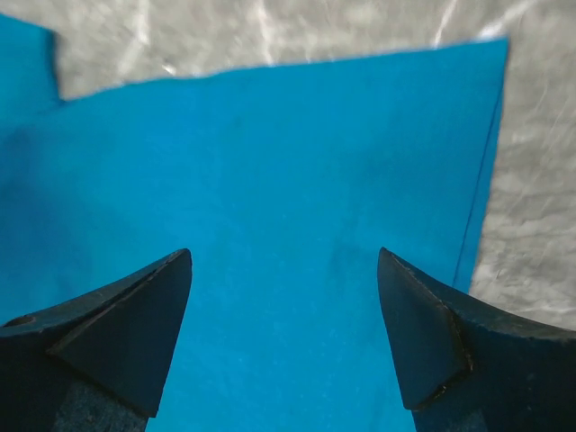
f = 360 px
From where this photo was taken, how far away is the spot at 442,213?
Answer:
22.2 centimetres
From where this photo was taken, how far away is the spot at 58,333?
Answer:
6.7 centimetres
From where this photo was taken, how far away is the spot at 333,139?
Answer:
24.4 centimetres
From where this photo was taken, how far away is the spot at 487,100?
Answer:
20.6 centimetres
From where this photo was taken, how far away is the spot at 274,364?
Answer:
28.1 centimetres
From where this photo was taken, how far away is the spot at 37,416?
Answer:
6.5 centimetres
What is the distance between the camera and the spot at 243,375?
Answer:
29.4 centimetres
Please give distance of the spot at 487,100 from the spot at 274,364.
Answer:
23.9 centimetres
